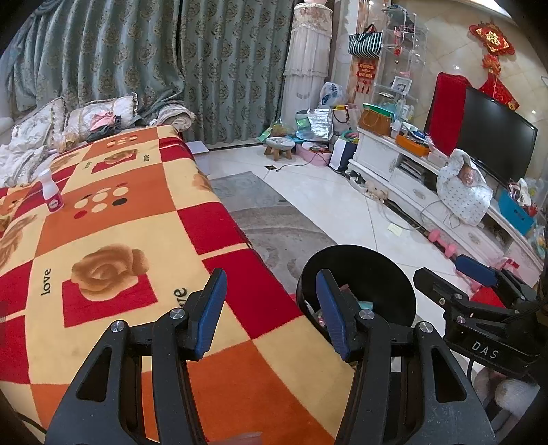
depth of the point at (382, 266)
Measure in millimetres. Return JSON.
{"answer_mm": 352}

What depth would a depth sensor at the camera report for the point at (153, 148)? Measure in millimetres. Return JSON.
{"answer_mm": 613}

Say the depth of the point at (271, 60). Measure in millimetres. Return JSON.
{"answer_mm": 1798}

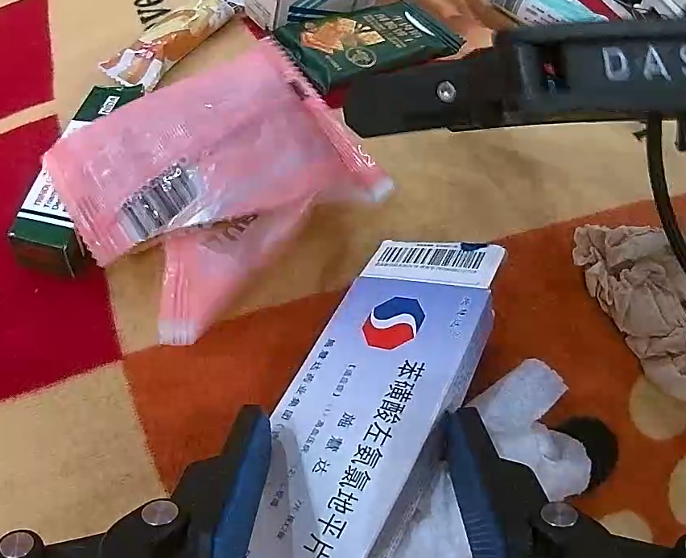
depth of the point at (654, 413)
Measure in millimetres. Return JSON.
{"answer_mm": 164}

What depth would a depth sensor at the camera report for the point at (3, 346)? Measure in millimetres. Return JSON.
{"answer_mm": 136}

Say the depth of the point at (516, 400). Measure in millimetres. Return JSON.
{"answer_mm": 139}

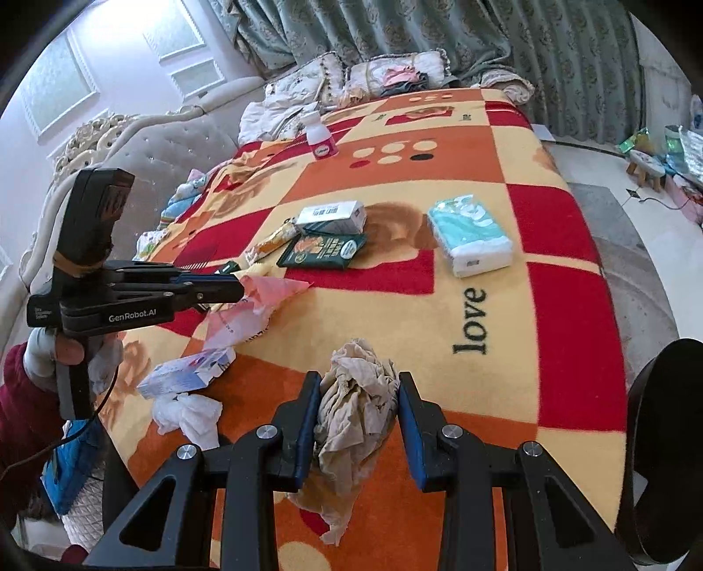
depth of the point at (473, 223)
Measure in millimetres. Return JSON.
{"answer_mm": 198}

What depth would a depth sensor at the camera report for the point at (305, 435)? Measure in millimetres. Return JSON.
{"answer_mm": 77}

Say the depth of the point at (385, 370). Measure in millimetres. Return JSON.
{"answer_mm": 109}

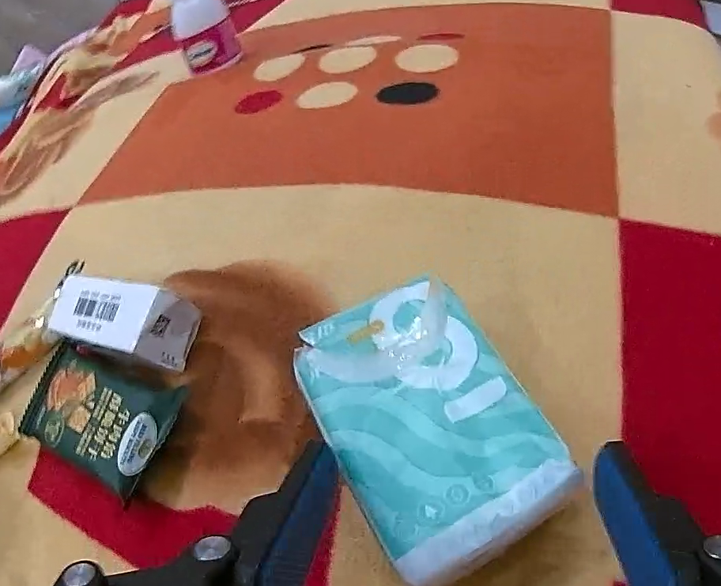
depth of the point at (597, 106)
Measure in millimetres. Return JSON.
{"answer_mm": 226}

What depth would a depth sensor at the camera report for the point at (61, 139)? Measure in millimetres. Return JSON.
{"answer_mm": 408}

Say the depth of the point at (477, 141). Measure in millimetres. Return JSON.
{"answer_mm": 226}

